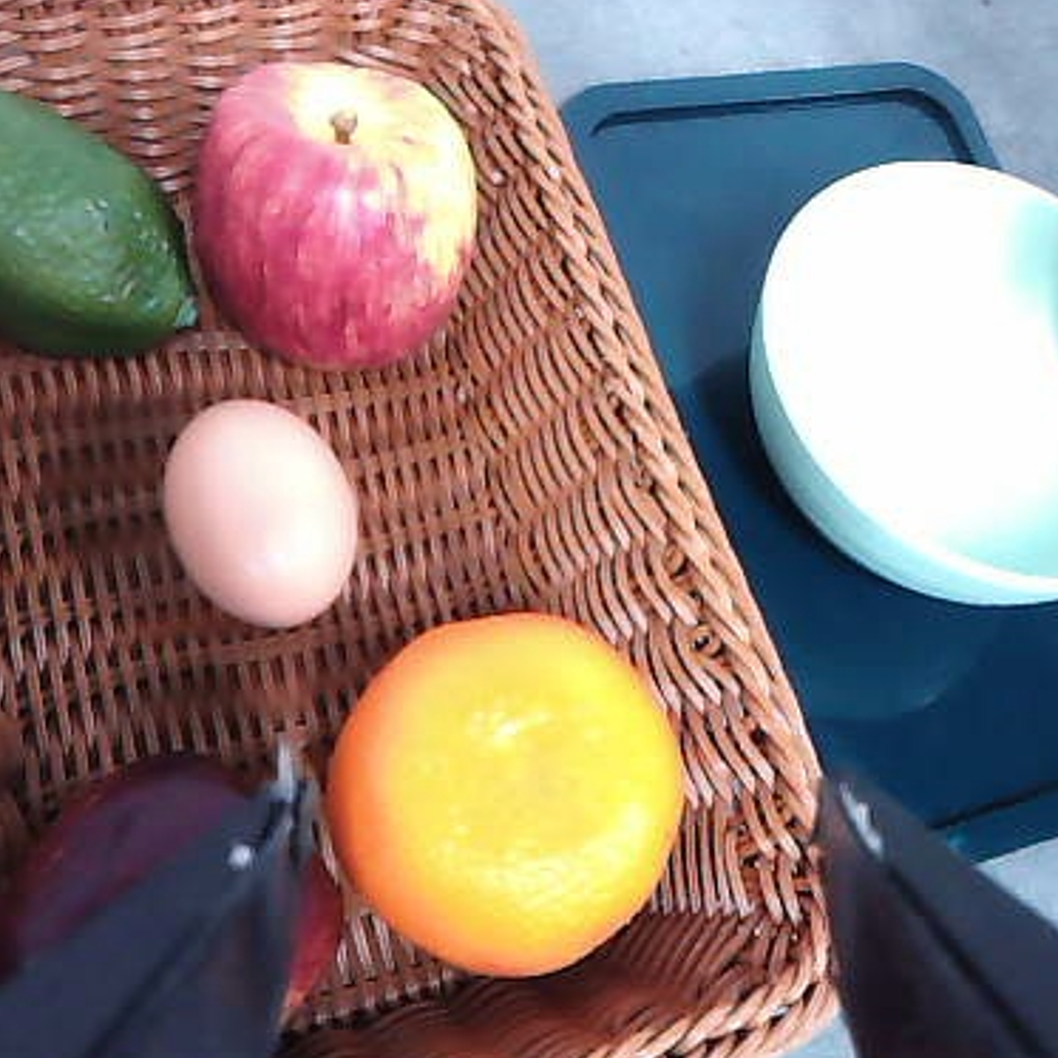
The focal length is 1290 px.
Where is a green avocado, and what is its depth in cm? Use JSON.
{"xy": [1, 202], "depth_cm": 29.7}
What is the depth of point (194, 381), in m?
0.350
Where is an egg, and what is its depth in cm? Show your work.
Position in the image: (259, 500)
Opposite edges: (259, 401), (259, 625)
Size in the image = 625 − 401 = 224 px
True size ≈ 5.4 cm
Distance from the camera = focal length × true size ÷ size in the image = 1290 × 5.4 ÷ 224 = 31.1 cm
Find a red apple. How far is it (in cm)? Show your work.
Position in the image: (333, 208)
Opposite edges: (312, 365), (354, 70)
Size in the image = √((354 − 312)² + (365 − 70)²) = 298 px
True size ≈ 7.5 cm
Distance from the camera = focal length × true size ÷ size in the image = 1290 × 7.5 ÷ 298 = 32.5 cm
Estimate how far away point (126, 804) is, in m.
0.248
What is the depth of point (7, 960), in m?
0.235
